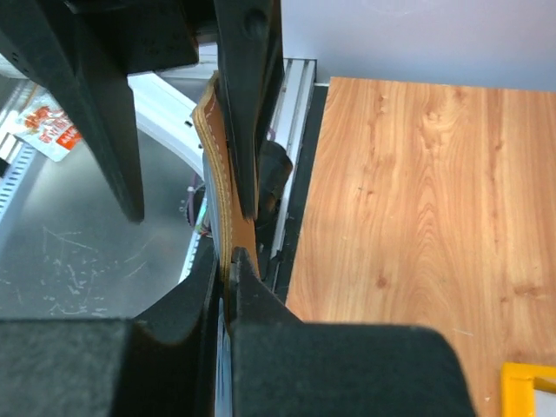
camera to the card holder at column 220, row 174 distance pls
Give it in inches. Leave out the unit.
5.0
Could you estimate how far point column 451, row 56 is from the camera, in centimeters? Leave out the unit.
60.7
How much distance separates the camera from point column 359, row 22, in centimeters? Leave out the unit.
58.8
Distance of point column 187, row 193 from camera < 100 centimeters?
yep
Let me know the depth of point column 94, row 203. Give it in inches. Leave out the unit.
22.6
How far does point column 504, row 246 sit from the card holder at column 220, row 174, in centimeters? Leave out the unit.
48.7
